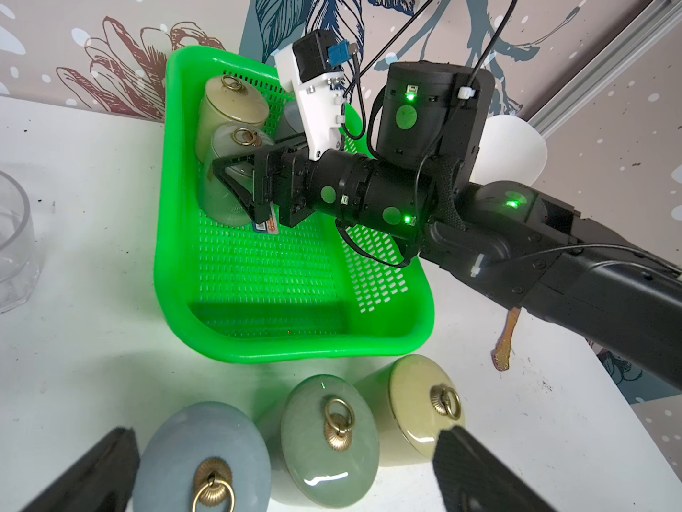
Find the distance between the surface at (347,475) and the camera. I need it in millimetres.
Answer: 219 millimetres.
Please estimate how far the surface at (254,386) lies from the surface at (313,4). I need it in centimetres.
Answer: 45.8 centimetres.
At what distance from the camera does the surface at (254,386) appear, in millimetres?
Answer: 302 millimetres.
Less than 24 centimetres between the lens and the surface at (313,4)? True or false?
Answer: False.
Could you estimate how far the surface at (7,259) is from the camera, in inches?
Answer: 7.1 inches.
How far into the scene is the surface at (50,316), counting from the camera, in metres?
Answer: 0.237 metres.
